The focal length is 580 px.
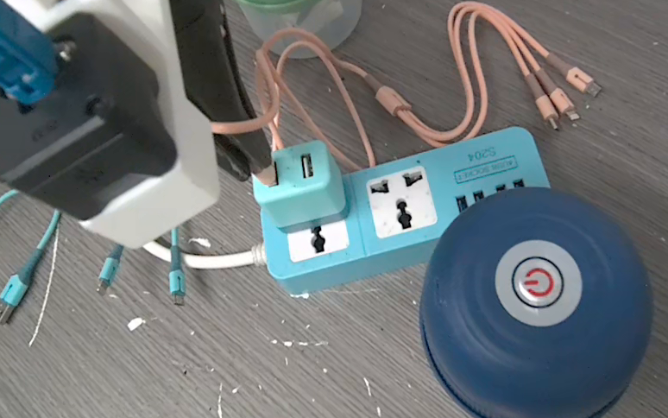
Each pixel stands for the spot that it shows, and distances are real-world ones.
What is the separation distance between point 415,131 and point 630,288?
0.189m

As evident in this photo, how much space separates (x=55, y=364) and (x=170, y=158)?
292mm

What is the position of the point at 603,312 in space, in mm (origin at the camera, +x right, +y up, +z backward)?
(91, -32, -192)

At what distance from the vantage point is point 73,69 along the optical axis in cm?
12.5

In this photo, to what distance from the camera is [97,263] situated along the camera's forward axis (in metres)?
0.391

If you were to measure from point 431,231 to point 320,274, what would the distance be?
2.52 inches

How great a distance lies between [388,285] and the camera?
1.096ft

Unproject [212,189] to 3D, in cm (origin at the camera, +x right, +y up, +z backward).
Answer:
(-3.0, 0.4, -14.5)

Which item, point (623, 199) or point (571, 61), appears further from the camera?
point (571, 61)

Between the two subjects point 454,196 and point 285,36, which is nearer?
point 454,196

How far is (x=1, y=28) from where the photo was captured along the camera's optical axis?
113 mm

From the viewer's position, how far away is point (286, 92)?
38.8cm

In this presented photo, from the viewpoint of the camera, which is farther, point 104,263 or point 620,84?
point 104,263

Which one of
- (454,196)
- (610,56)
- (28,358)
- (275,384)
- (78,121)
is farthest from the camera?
(28,358)

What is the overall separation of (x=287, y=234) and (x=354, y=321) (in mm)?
61

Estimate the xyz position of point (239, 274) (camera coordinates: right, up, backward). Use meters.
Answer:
(-0.058, -0.037, -0.360)

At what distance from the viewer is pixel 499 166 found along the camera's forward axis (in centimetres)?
30.9

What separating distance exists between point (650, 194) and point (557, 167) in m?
0.051

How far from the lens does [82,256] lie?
396 mm

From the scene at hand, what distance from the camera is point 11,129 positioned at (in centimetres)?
12.5

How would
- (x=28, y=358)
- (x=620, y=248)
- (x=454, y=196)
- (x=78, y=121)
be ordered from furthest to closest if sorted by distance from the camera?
1. (x=28, y=358)
2. (x=454, y=196)
3. (x=620, y=248)
4. (x=78, y=121)

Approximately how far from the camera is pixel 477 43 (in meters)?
0.378

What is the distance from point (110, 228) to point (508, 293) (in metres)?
0.133
